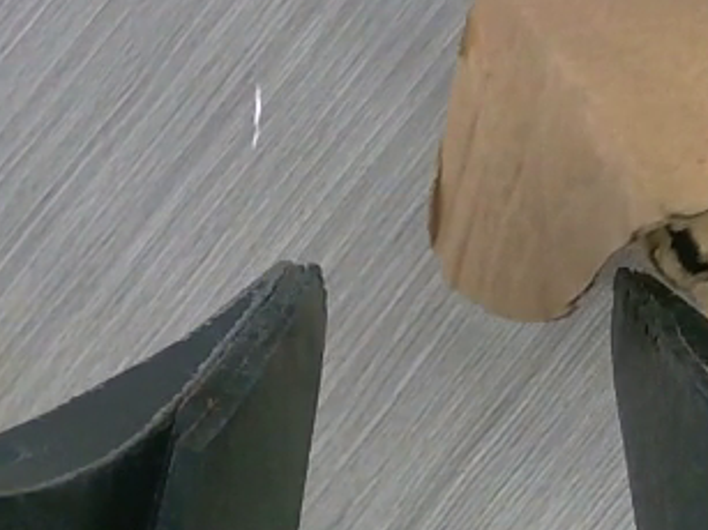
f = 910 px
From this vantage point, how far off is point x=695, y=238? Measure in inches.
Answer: 4.4in, roughly.
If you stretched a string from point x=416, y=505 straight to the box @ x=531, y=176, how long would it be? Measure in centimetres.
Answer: About 20.8cm.
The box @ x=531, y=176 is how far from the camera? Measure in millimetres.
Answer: 125mm or so.
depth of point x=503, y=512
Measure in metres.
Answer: Approximately 0.301m.
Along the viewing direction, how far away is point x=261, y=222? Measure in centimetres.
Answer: I'd say 34.7cm.
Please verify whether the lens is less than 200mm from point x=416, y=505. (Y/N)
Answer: N
